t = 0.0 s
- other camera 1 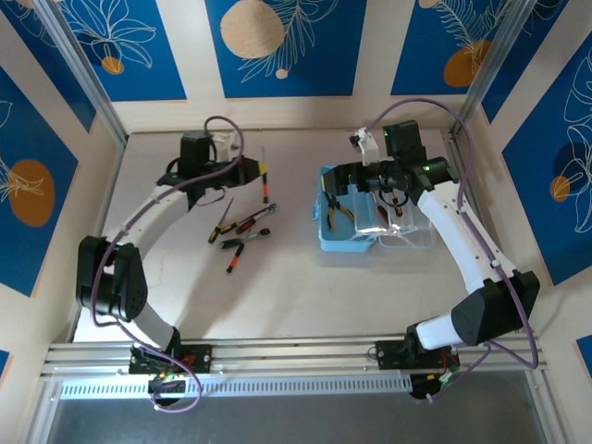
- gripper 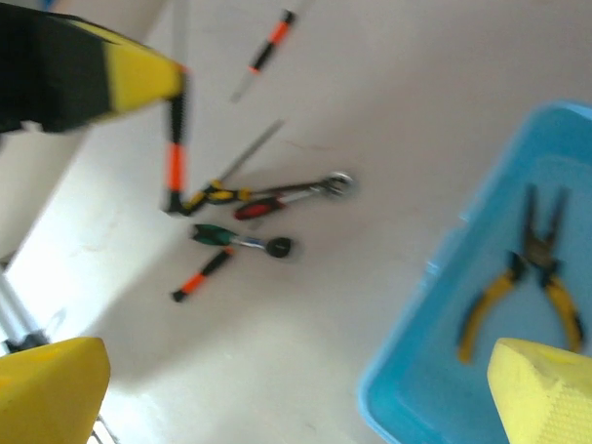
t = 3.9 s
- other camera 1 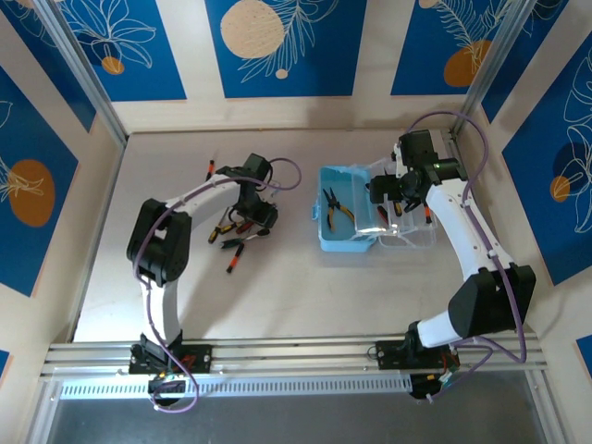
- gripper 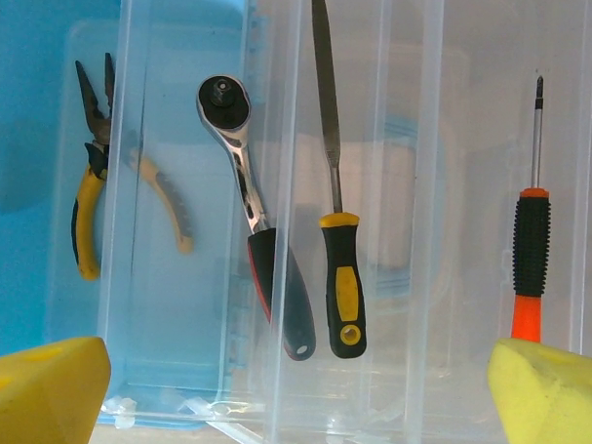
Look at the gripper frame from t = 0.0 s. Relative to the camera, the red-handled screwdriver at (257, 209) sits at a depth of 43.4 centimeters.
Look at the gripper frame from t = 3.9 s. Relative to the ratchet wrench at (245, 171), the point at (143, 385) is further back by 8.0 centimeters.
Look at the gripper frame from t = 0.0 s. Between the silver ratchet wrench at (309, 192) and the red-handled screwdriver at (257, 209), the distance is 6.4 centimeters.
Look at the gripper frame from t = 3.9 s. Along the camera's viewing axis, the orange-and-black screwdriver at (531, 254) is 16.1 centimeters out.
